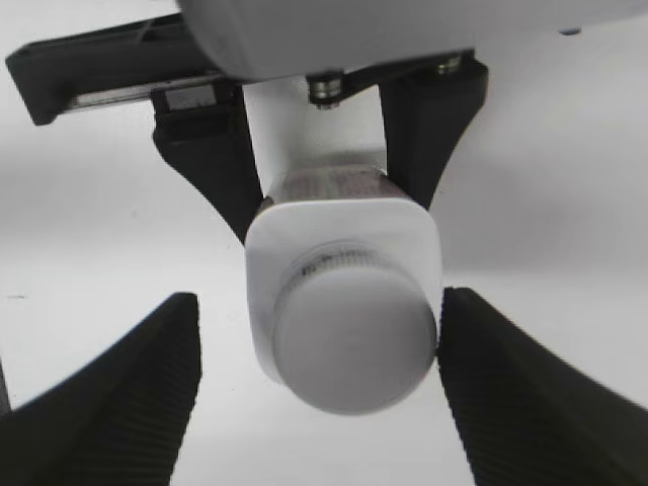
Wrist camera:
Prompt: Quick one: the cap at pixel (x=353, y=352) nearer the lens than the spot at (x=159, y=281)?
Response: yes

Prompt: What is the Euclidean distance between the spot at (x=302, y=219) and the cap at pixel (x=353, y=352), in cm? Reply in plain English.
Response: Straight-line distance, the spot at (x=302, y=219) to the cap at pixel (x=353, y=352): 3.9 centimetres.

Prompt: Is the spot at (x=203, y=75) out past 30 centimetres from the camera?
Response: no

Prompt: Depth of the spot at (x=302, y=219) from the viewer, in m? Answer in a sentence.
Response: The spot at (x=302, y=219) sits 0.131 metres from the camera.

